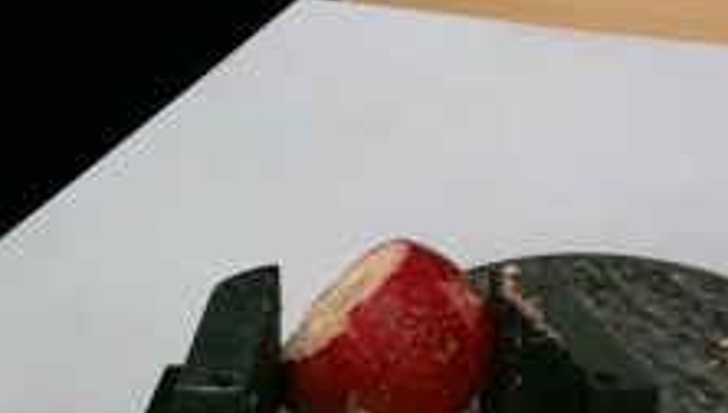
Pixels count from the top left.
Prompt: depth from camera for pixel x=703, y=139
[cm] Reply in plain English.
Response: Pixel x=703, y=139 sits 30.7 centimetres from the camera.

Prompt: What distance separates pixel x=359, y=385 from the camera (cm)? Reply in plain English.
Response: The camera is separated from pixel x=359, y=385 by 8.5 centimetres.

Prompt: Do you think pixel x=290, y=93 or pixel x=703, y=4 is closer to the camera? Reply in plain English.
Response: Of pixel x=290, y=93 and pixel x=703, y=4, the shallower in depth is pixel x=703, y=4.

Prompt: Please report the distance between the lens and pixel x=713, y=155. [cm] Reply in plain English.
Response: From the lens, pixel x=713, y=155 is about 30.0 centimetres away.

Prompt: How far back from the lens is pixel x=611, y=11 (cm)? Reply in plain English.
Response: From the viewpoint of this photo, pixel x=611, y=11 is 42.3 centimetres away.

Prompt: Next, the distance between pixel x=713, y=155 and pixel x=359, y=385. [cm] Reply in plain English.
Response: Measured point to point, pixel x=713, y=155 and pixel x=359, y=385 are 26.2 centimetres apart.

